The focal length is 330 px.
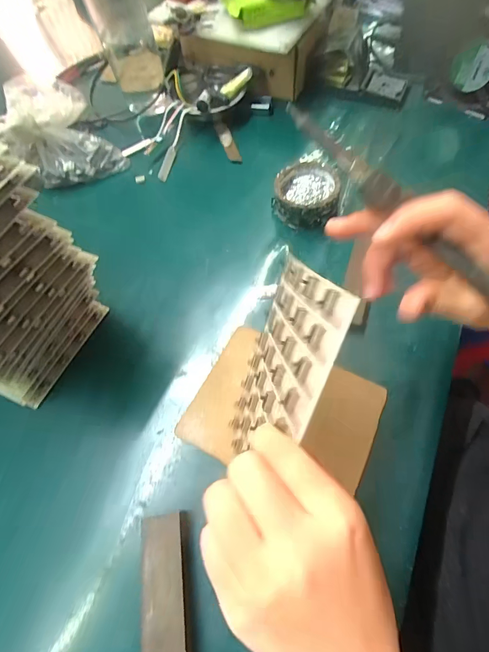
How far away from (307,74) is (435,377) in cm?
53.2

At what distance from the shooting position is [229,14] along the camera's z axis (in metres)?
0.478

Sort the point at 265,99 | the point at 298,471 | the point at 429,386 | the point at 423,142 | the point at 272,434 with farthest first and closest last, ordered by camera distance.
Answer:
the point at 265,99
the point at 423,142
the point at 429,386
the point at 272,434
the point at 298,471

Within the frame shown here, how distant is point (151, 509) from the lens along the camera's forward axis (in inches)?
11.95

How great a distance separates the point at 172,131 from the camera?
51.2cm

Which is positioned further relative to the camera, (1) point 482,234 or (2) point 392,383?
(2) point 392,383

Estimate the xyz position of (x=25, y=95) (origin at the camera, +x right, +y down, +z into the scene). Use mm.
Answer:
(-325, -346, 517)

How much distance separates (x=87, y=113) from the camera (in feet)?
1.824

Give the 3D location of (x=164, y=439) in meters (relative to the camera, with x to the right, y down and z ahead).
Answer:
(-0.075, 0.112, 0.335)

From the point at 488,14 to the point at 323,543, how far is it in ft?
2.085

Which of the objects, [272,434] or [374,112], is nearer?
[272,434]

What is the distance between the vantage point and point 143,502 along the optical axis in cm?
30.7

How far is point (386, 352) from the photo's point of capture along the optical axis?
0.330m

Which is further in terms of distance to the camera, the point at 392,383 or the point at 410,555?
the point at 392,383

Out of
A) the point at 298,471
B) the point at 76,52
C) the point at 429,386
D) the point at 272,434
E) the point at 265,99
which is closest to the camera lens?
the point at 298,471

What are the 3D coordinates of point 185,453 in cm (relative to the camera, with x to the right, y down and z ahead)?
(-5.4, 12.4, 33.0)

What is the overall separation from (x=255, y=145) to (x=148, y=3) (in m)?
0.486

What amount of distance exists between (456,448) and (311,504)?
0.372 m

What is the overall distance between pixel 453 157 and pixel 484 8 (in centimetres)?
17.9

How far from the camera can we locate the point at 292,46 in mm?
469

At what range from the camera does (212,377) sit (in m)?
0.352

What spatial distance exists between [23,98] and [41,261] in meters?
0.420

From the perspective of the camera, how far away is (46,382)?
367 millimetres
